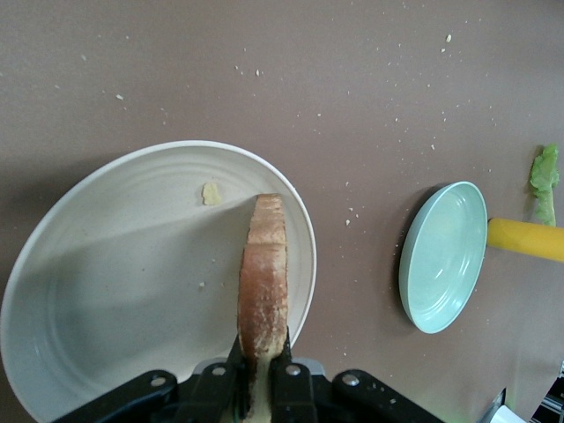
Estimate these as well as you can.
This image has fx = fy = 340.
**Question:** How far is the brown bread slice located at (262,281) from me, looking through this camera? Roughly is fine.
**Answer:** Approximately 12 cm

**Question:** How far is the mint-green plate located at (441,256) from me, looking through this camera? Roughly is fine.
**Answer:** Approximately 45 cm

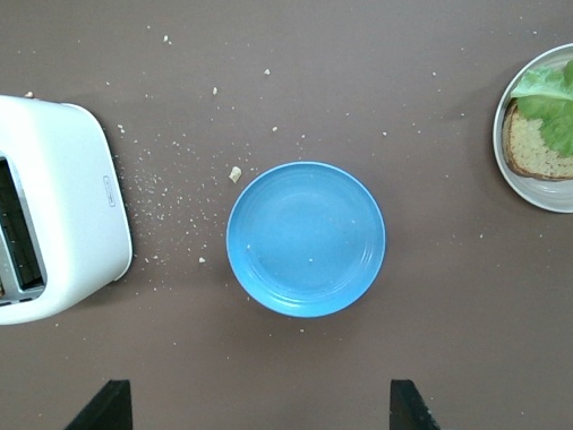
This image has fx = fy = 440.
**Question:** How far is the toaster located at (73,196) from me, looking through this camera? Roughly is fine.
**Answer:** Approximately 45 cm

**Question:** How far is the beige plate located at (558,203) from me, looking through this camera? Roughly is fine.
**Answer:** Approximately 54 cm

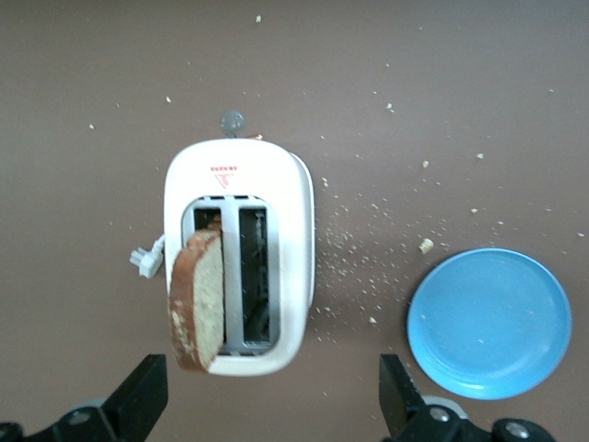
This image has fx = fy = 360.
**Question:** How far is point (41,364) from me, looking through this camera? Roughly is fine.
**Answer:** Approximately 53 cm

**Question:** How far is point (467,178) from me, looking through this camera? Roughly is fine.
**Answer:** Approximately 46 cm

